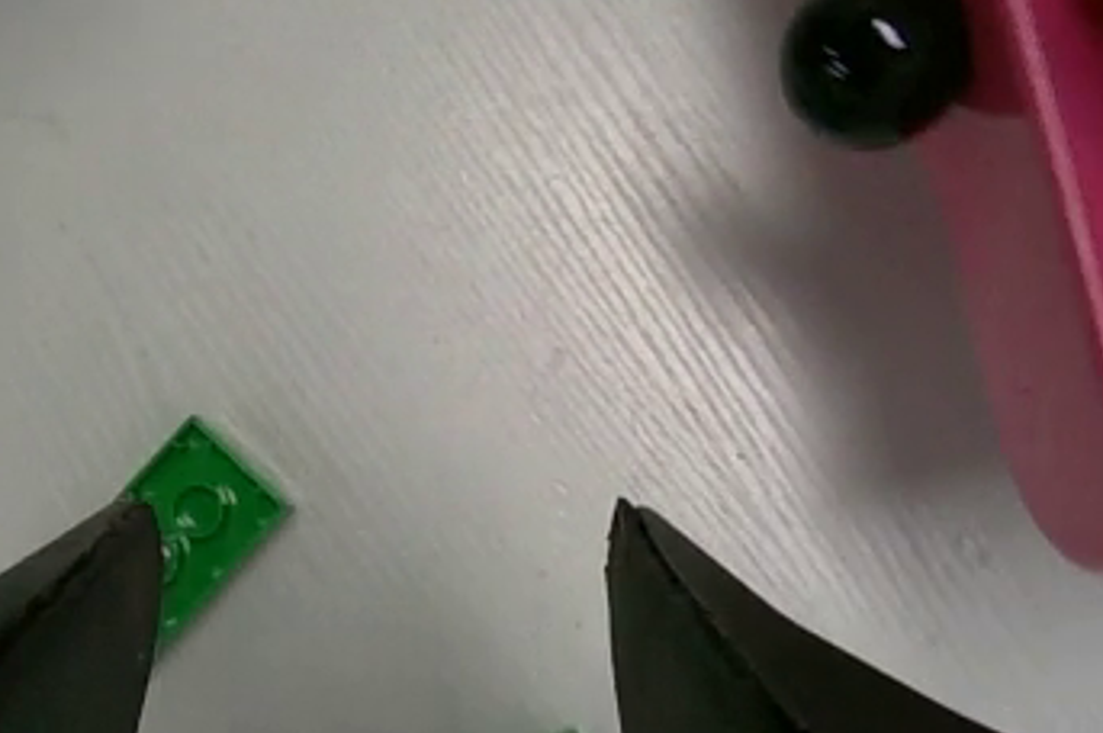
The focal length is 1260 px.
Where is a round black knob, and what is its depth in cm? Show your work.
Pixel: (879, 40)
Opposite edges: (786, 54), (969, 54)
Size in the image = 969 - 786 = 183 px
Physical size ≈ 2.8 cm
Depth = focal length × physical size / size in the image = 1260 × 2.8 / 183 = 19.3 cm
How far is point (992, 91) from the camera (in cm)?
19.4
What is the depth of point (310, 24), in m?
0.311
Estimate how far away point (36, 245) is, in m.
0.314
